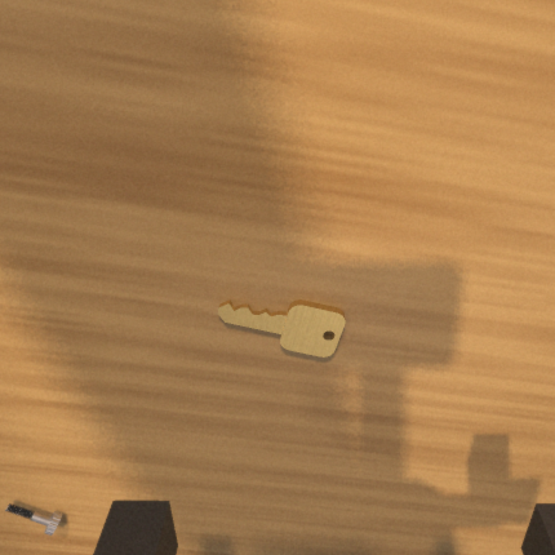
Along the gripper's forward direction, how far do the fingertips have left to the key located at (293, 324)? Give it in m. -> 0.067 m
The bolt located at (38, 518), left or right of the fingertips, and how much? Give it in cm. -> left by 12.8 cm
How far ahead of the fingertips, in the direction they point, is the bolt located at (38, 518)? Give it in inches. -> 2.6 in
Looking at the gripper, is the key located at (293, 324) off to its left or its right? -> left
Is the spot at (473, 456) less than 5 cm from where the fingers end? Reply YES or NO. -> NO
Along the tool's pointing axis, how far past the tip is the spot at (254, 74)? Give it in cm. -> 6.7 cm
